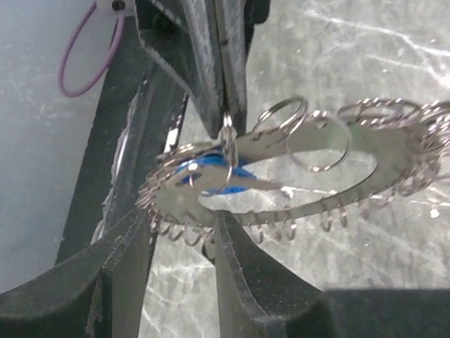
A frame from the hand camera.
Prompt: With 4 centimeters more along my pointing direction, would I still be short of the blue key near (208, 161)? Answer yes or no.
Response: no

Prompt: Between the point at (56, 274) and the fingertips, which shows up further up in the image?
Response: the fingertips

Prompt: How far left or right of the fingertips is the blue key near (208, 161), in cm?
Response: right by 1.0 centimeters

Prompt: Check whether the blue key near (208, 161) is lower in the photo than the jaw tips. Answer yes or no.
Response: no

